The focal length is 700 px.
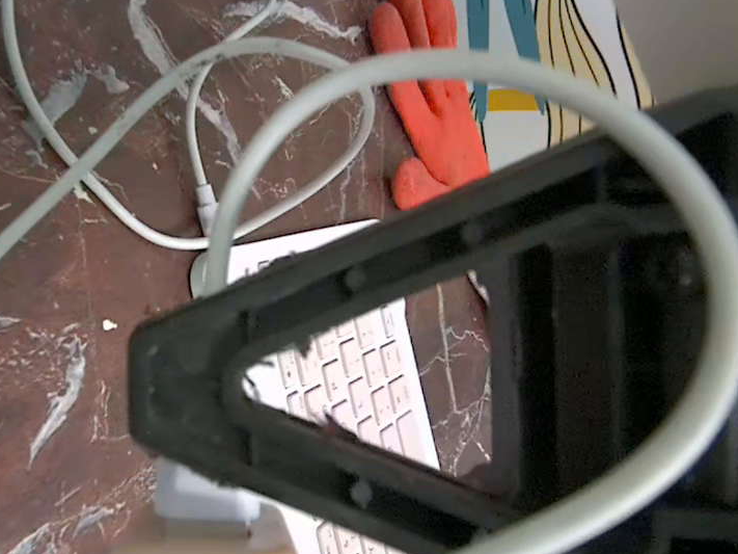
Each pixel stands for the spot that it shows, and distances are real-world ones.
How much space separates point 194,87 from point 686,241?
198 mm

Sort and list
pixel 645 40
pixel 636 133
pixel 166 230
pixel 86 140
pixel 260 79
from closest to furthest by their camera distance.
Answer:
pixel 636 133, pixel 645 40, pixel 86 140, pixel 166 230, pixel 260 79

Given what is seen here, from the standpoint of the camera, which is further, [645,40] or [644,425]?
[645,40]

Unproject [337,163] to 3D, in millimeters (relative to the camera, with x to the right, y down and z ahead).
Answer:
(-18, -51, 346)

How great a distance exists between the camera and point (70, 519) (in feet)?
0.600

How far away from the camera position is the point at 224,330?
9.0cm

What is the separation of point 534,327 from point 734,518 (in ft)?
0.116

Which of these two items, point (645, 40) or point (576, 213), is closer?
point (576, 213)

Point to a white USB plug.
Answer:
(195, 499)

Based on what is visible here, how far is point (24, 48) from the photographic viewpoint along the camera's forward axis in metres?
0.196

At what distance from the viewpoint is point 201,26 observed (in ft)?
0.901

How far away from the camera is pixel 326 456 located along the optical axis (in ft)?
0.299

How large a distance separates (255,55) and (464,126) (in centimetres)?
19.4

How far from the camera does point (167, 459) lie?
0.289 feet

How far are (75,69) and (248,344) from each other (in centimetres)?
16.2

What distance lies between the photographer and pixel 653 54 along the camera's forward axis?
0.131 meters

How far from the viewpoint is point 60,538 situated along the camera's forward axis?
0.589 ft

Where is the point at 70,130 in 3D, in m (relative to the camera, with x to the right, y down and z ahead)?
(-0.095, -0.044, 0.207)
